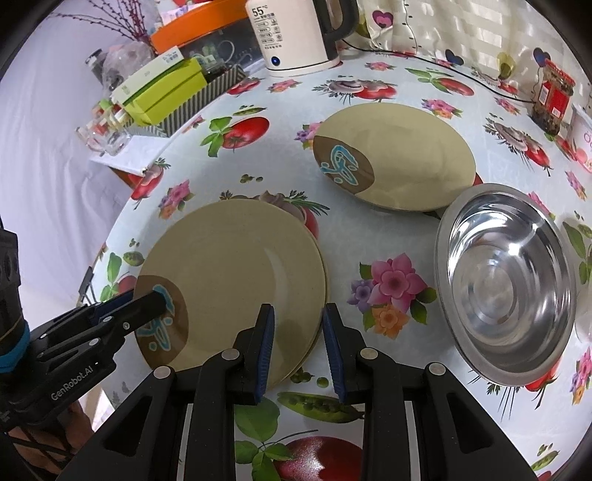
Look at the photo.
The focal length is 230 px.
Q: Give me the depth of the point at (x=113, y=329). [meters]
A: 0.098 meters from the camera.
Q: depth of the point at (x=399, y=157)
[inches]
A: About 6.9 inches from the camera.
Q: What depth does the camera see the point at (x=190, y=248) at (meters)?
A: Estimated at 0.176 meters.
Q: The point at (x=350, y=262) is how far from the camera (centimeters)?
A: I'd say 15.4 centimeters.
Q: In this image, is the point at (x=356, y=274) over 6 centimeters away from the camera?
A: yes
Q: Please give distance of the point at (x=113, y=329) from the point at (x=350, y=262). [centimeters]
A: It comes to 16.2 centimeters.
